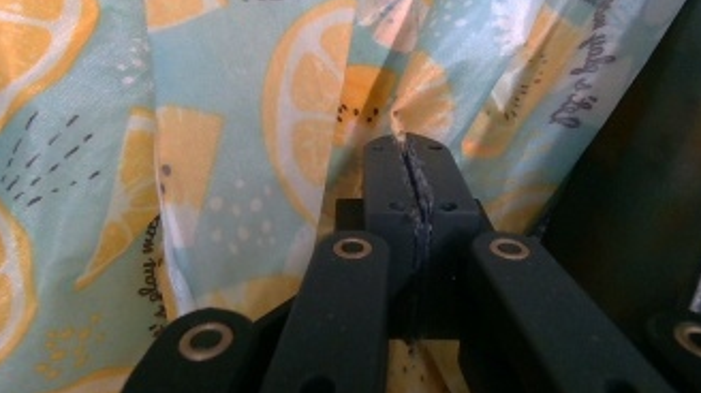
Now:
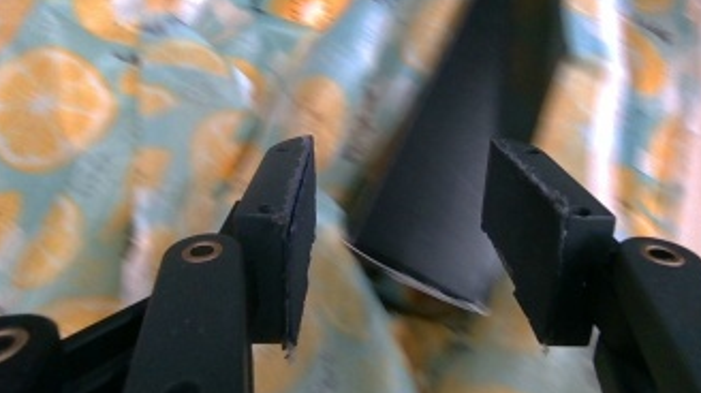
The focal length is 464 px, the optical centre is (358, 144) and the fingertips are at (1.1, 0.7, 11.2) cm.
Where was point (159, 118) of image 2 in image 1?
[189, 36]
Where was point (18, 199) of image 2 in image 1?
out of view
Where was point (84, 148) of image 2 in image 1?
[31, 101]
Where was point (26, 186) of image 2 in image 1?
out of view
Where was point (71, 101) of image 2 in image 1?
out of view
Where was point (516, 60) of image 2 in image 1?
out of view
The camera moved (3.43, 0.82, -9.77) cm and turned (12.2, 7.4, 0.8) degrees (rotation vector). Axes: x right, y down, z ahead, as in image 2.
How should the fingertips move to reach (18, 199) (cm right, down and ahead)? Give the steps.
Same point in image 1: out of view, so can't triangulate
Depth ≈ 16.8 cm
Right of the camera ≈ -12.5 cm
Down from the camera ≈ 2.0 cm
Offset = (right, down, depth) - fingertips = (-12.5, 2.0, 16.8) - (1.1, 0.7, 11.2) = (-13.6, 1.3, 5.6) cm
Would the fingertips close on that exact spot? no
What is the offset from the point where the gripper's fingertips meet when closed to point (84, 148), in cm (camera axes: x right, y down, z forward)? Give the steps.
Same point in image 1: (31, 101)
Lens distortion: small
Without the rotation = (31, 101) rotated by (-12.2, -7.4, -0.8) degrees = (-70, 207)
Disparity in x = -70 - 84 = -154 px
Pixels from centre = -70 - 358 = -428 px
Depth = (focal length × move right - pixels from centre × move ahead) / disparity = (464 × 3.43 - (-428) × (-9.77)) / (-154) = (1591.52 - 4181.56) / (-154) = -2590.04 / (-154) = 16.8 cm
Right of the camera = (x - centre x) × depth / focal length = (84 - 358) × 16.8 / 464 = -9.9 cm
Down from the camera = (y - centre y) × depth / focal length = (148 - 144) × 16.8 / 464 = 0.1 cm
Offset = (right, down, depth) - fingertips = (-9.9, 0.1, 16.8) - (1.1, 0.7, 11.2) = (-11.0, -0.6, 5.6) cm
Would the fingertips close on that exact spot? no
